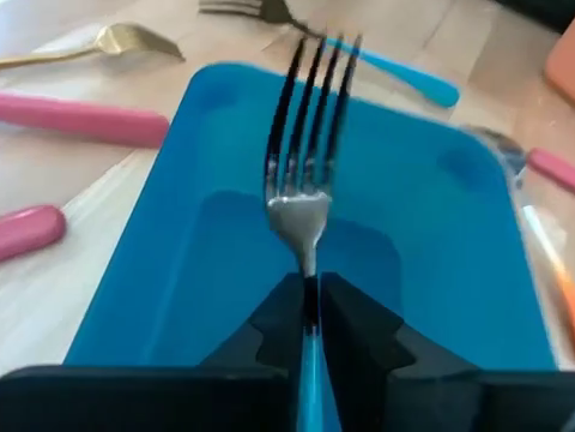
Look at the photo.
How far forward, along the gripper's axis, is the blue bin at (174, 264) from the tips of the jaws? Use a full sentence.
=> Along the gripper's pointing direction, the blue bin at (174, 264) lies ahead of the fingertips by 5.5 centimetres.
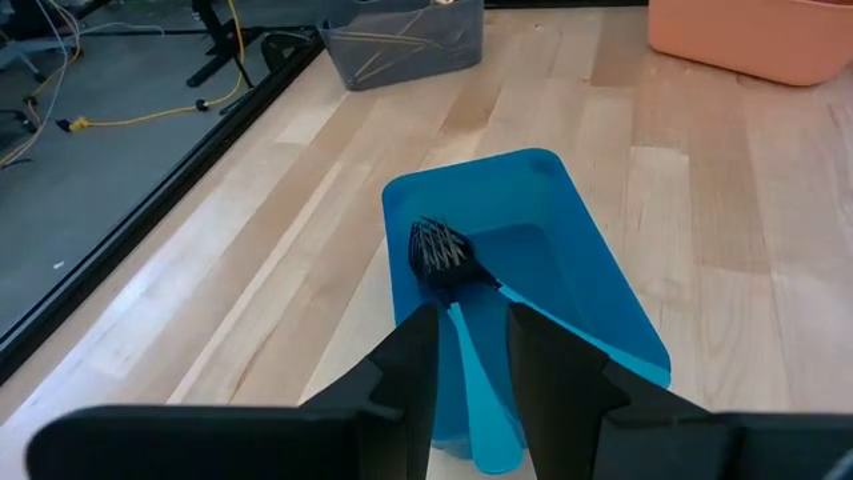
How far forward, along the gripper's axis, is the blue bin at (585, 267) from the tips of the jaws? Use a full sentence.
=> Along the gripper's pointing direction, the blue bin at (585, 267) lies ahead of the fingertips by 16.3 centimetres.
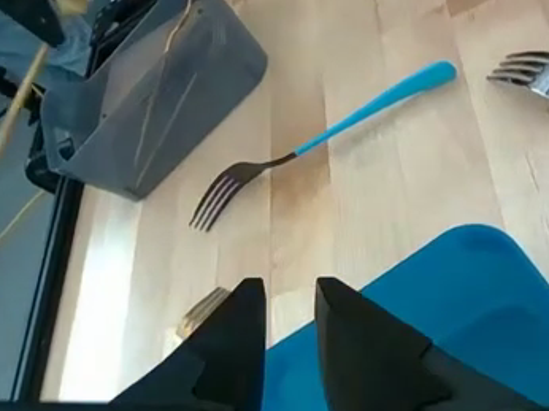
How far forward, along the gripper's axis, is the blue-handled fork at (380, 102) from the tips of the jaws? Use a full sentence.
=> Along the gripper's pointing direction, the blue-handled fork at (380, 102) lies ahead of the fingertips by 22.4 centimetres.
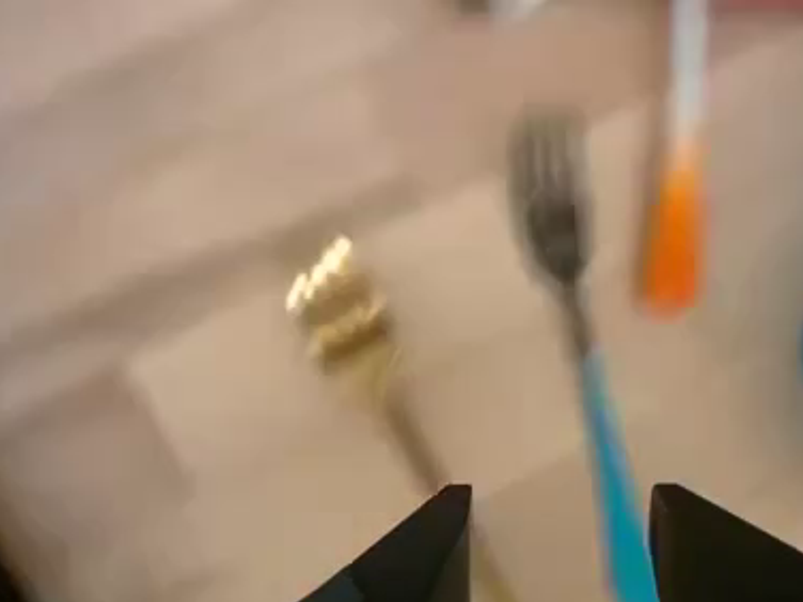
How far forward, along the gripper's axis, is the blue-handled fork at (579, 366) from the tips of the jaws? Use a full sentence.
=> Along the gripper's pointing direction, the blue-handled fork at (579, 366) lies ahead of the fingertips by 12.7 centimetres.
